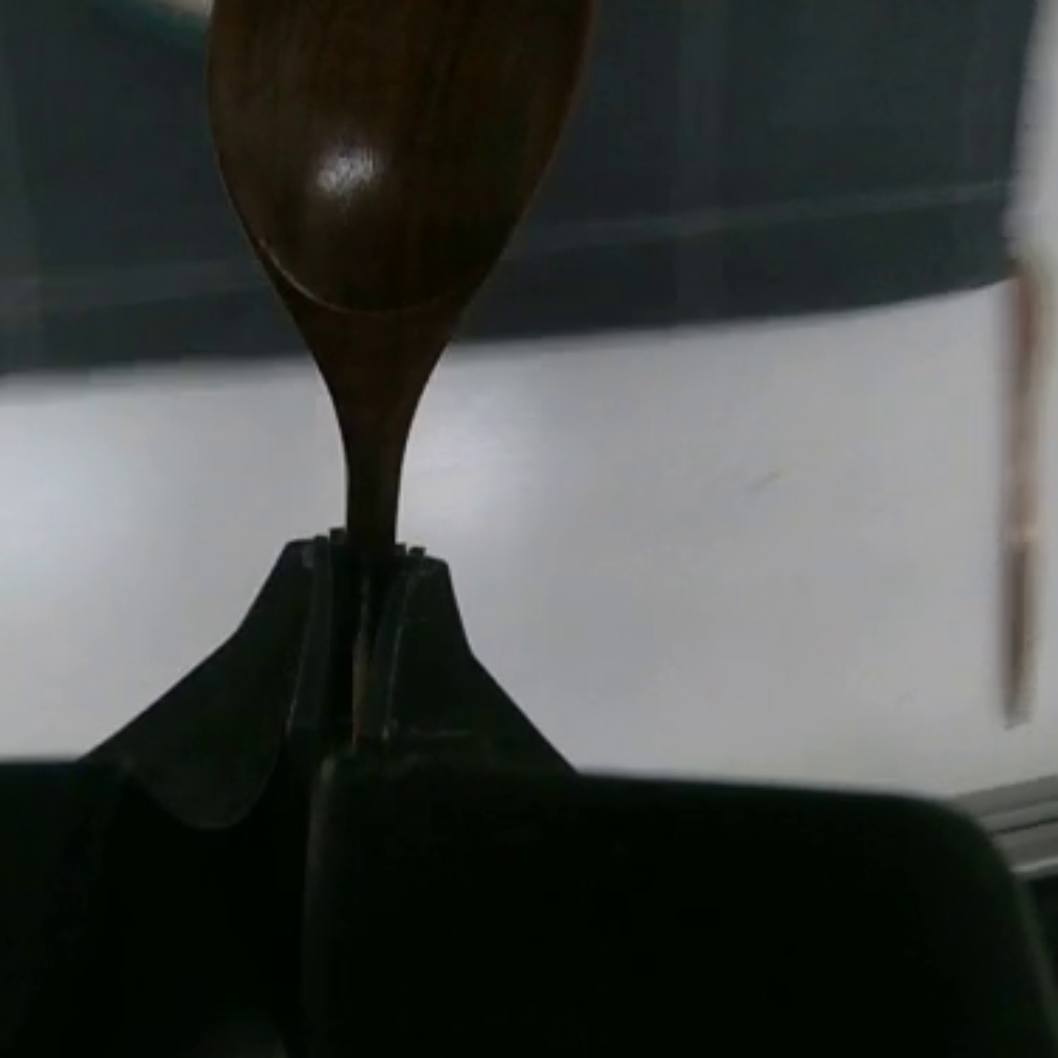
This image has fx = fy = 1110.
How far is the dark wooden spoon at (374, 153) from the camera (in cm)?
11.7
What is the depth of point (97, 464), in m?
0.313
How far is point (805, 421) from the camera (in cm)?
37.8
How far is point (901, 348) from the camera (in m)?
0.377
